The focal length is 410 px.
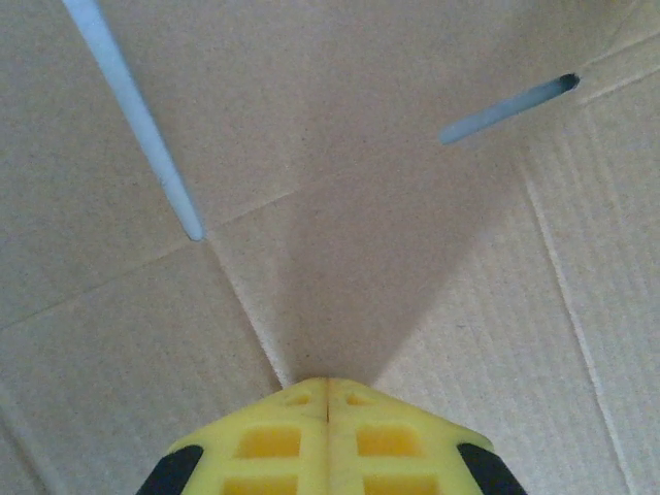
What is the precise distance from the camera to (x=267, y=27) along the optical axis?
8.2 centimetres

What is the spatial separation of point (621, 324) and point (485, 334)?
0.043 meters

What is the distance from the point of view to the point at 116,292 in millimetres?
80

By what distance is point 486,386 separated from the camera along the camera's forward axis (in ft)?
0.332

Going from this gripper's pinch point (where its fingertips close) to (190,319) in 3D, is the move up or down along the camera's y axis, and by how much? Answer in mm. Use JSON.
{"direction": "up", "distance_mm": 21}

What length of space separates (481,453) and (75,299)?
77 millimetres

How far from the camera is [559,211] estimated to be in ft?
0.335

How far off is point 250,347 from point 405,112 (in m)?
0.062

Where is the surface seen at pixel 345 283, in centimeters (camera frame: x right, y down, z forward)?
(0.5, 0.8, 9.1)

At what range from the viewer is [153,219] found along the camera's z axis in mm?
80

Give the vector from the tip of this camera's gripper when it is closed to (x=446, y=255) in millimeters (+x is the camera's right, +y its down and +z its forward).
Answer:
(28, -34, 3)

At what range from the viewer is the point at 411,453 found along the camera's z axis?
69 millimetres

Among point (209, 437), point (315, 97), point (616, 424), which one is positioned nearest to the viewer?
point (209, 437)

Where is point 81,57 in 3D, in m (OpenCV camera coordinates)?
(-0.045, -0.036, 0.075)

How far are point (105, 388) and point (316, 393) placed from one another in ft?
0.139

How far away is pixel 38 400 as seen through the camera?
7.8 cm

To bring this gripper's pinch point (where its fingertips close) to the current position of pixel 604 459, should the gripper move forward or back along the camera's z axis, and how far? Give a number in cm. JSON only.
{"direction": "forward", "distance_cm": 2.0}

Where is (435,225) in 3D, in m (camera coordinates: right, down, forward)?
(0.026, -0.005, 0.094)

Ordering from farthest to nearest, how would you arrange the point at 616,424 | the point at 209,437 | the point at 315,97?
the point at 616,424 > the point at 315,97 > the point at 209,437

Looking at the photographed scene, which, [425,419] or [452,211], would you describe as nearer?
[425,419]

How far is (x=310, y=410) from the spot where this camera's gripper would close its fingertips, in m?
0.020

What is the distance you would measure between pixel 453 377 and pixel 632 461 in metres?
0.066

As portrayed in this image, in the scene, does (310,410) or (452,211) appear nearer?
(310,410)

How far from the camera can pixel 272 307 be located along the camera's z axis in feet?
0.286

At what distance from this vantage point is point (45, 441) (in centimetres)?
7.9

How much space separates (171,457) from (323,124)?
0.221 ft
